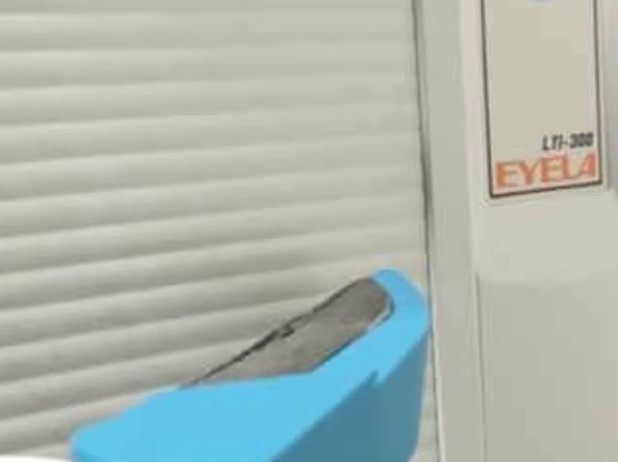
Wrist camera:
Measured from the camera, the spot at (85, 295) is 0.161 m away.
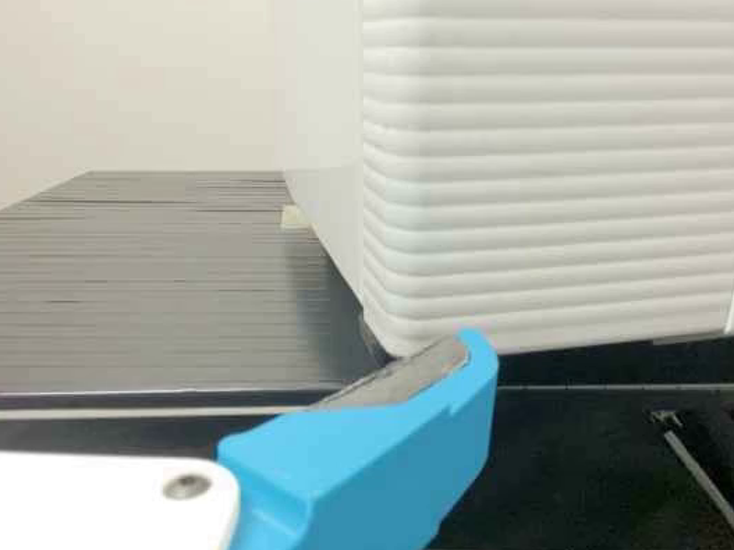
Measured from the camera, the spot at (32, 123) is 0.571 m away.
